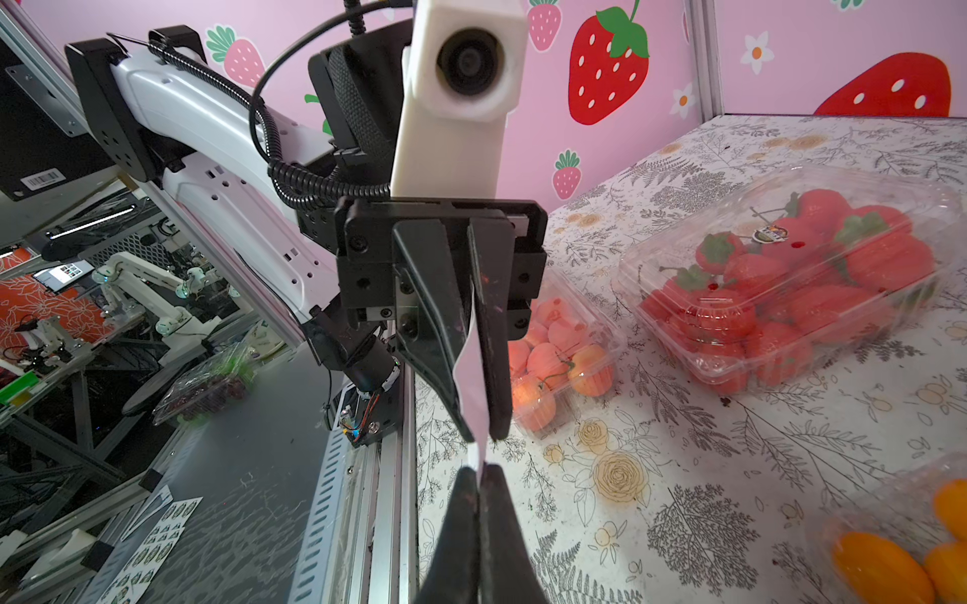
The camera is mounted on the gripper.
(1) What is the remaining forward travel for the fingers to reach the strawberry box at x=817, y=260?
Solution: 18.0 cm
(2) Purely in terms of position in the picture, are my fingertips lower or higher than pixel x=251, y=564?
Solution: higher
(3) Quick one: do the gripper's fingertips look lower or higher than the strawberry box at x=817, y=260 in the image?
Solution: lower
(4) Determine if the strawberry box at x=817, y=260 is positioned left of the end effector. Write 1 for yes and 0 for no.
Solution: 0
